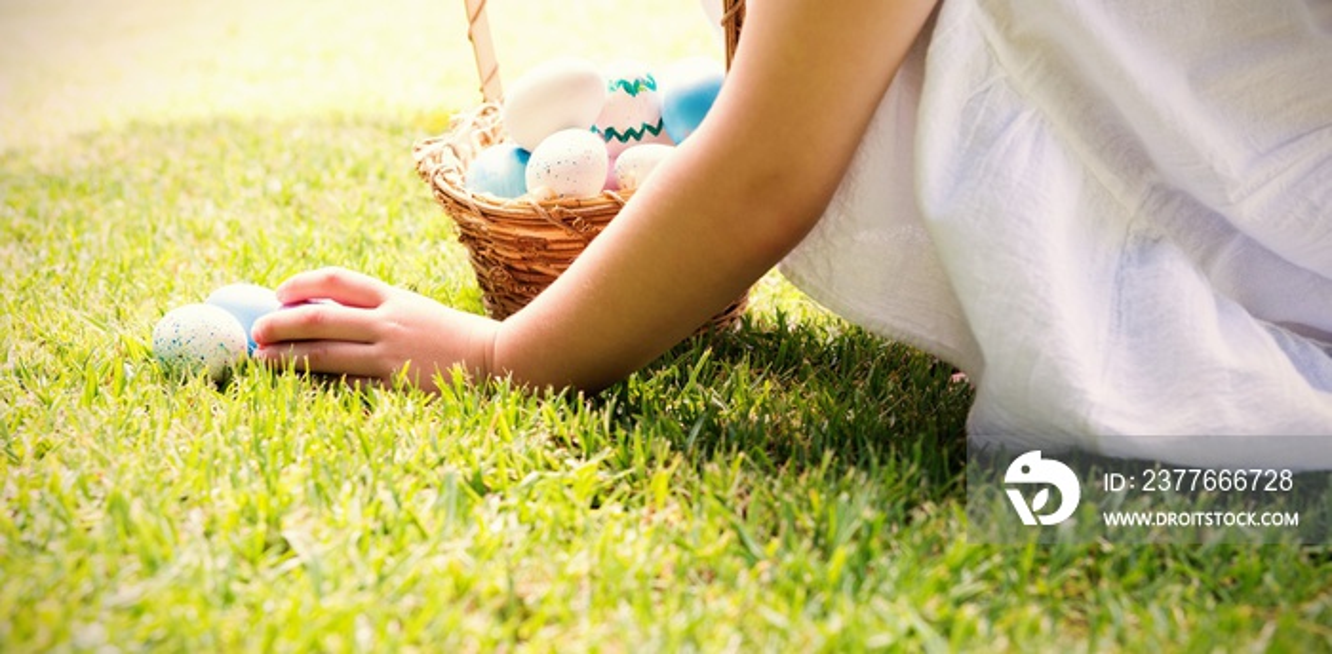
Find the true width of the easter egg seen at (552, 99). Reply in plain English.
=> Maybe 36 millimetres.
Give the true size of the easter egg seen at (552, 99) along its longest axis. Reply in plain English.
=> Best guess, 57 millimetres.
what is distance between the blue egg seen at (689, 96) and the teal egg with zigzag pattern seen at (630, 107)
Reply in plain English.
=> Looks like 48 millimetres.
Give me the range from the camera to the blue egg seen at (689, 96). Reply in plain English.
=> Roughly 1020 millimetres.
